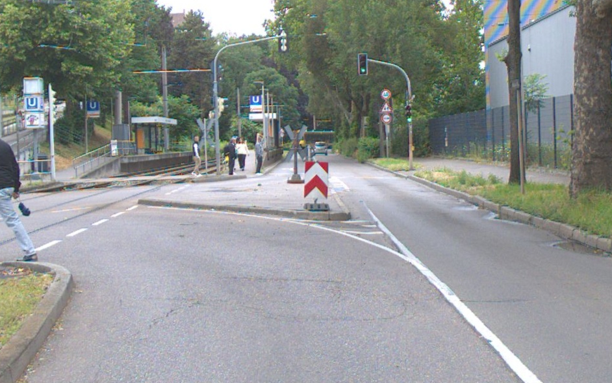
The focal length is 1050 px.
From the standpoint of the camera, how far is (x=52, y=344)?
7865 mm

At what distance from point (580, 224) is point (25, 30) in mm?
45133

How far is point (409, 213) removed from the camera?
23.4 m

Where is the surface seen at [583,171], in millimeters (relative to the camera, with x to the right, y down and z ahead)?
(5096, -342, 19141)

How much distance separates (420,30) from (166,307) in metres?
63.8

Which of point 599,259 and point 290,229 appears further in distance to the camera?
point 290,229

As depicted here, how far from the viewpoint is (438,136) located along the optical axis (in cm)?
7077

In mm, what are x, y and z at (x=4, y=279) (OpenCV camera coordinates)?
(-3351, 932, 11789)

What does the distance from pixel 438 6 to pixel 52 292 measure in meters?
65.5

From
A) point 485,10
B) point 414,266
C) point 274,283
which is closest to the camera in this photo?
point 274,283

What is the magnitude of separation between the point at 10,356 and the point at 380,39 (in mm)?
61151

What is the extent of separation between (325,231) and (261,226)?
1474mm

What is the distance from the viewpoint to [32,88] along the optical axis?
170ft

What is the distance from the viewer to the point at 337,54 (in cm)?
7512

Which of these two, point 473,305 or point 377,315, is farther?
point 473,305

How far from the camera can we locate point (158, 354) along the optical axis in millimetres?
7664

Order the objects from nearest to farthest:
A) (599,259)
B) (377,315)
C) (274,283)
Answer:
(377,315), (274,283), (599,259)

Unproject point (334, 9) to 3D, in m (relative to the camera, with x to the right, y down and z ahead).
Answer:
(1.89, -11.38, 68.44)

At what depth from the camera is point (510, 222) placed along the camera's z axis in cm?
2124

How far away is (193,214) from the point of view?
2244 cm

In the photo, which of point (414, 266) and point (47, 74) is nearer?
point (414, 266)

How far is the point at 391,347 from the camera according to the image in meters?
7.96

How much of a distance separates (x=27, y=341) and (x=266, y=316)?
7.78ft
